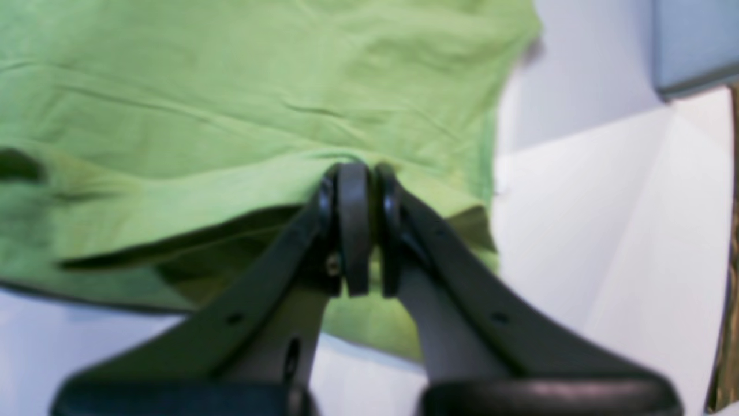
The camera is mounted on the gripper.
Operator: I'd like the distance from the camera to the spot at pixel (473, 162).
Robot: Approximately 0.218 meters.
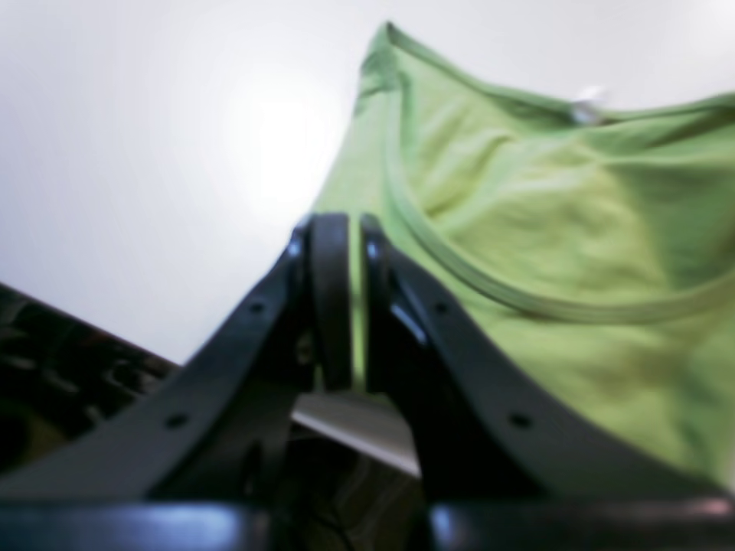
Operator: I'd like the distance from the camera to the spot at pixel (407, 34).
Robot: Approximately 0.265 meters.
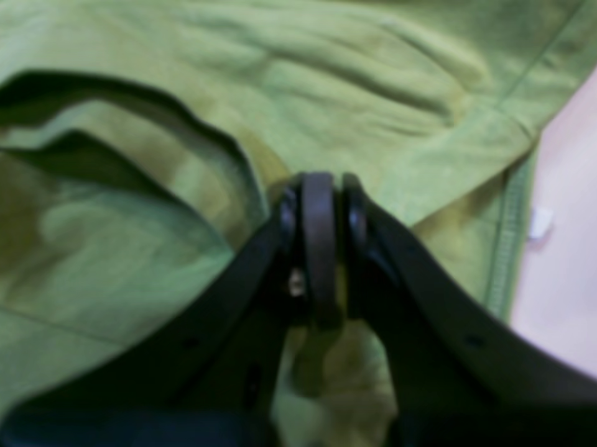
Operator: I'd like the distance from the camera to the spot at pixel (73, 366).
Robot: Approximately 0.120 meters.
